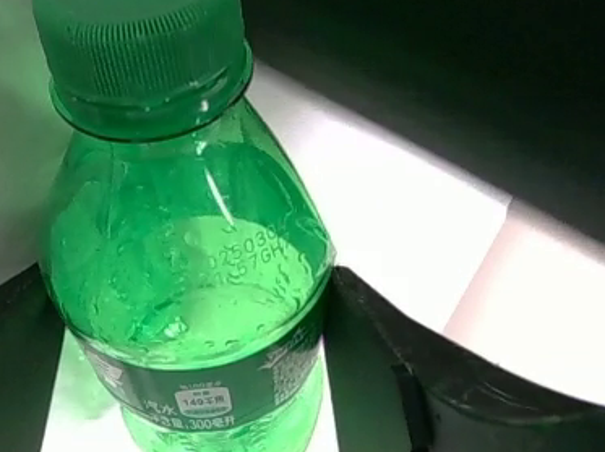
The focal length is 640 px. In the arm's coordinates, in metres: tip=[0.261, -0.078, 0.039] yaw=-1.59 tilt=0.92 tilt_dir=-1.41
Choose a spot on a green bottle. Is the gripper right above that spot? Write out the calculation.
Green bottle: pixel (188, 251)
Where the gripper would land: (192, 276)
Error right in the picture: about -0.020 m
Error up in the picture: about 0.035 m
Picture right, in the arm's axes = (cos(yaw), sin(yaw)) = (cos(-1.59), sin(-1.59)) = (-0.019, -1.000)
Picture up, in the arm's axes = (-sin(yaw), cos(yaw)) = (1.000, -0.019)
Move = error right * picture right + error up * picture up = -0.020 * (-0.019, -1.000) + 0.035 * (1.000, -0.019) = (0.035, 0.019) m
Goal = tip + move = (0.261, -0.078) + (0.035, 0.019) = (0.296, -0.059) m
Distance to move = sqrt(0.035^2 + 0.019^2) = 0.040 m
Lined up (within 0.02 m)? 0.040 >= 0.02, so no
